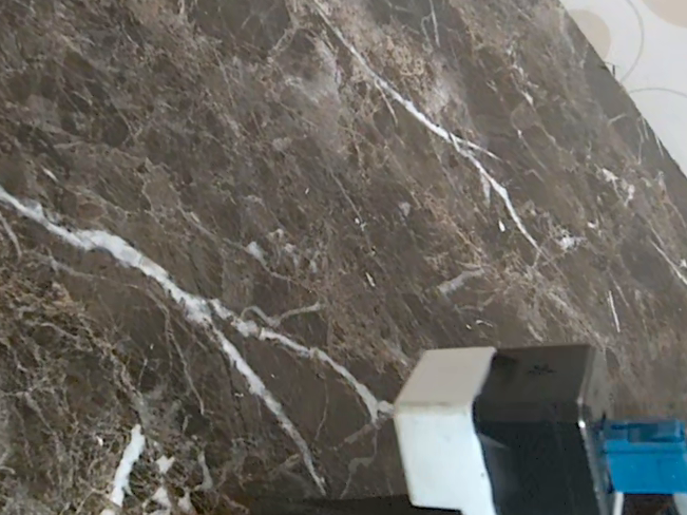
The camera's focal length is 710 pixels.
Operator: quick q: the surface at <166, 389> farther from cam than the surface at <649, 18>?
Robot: nope
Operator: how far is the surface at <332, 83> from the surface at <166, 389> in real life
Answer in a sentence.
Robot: The distance is about 178 millimetres.
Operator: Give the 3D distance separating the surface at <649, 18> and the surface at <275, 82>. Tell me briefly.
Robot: About 366 millimetres.
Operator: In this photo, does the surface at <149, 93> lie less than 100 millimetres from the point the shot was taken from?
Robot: nope
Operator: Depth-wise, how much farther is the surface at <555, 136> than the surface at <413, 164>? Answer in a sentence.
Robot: Depth difference is 111 millimetres.
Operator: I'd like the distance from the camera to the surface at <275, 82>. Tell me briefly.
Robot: Roughly 343 millimetres.
